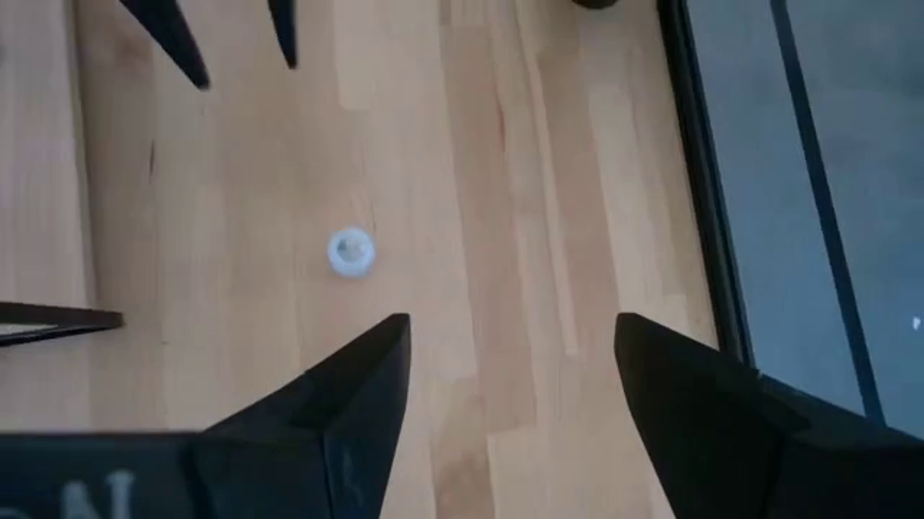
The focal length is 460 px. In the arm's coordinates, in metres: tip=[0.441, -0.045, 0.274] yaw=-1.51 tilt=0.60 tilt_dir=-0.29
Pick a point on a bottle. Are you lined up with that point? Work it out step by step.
Bottle: pixel (350, 253)
Spot straight below the gripper: (399, 347)
Gap right in the image: about -0.043 m
Gap up in the image: about 0.077 m
Image right, in the arm's axes = (cos(yaw), sin(yaw)) = (cos(-1.51), sin(-1.51)) = (0.061, -0.998)
Image up, in the arm's axes = (-sin(yaw), cos(yaw)) = (0.998, 0.061)
Move = gap right * image right + gap up * image up = -0.043 * (0.061, -0.998) + 0.077 * (0.998, 0.061) = (0.074, 0.048) m
New position = tip + move = (0.441, -0.045) + (0.074, 0.048) = (0.515, 0.003) m
Length of the move = sqrt(0.074^2 + 0.048^2) = 0.088 m
Lined up (within 0.02 m)? 0.088 >= 0.02, so no
